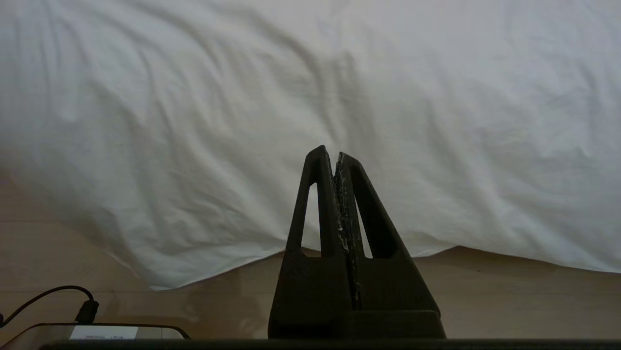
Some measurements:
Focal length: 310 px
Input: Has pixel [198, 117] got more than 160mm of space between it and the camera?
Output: Yes
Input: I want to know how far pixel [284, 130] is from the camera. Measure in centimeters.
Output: 40.3cm
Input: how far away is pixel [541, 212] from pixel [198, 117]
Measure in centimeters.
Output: 48.9cm
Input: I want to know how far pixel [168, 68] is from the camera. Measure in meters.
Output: 0.385m
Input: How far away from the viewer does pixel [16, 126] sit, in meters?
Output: 0.427m
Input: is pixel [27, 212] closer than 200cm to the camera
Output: Yes
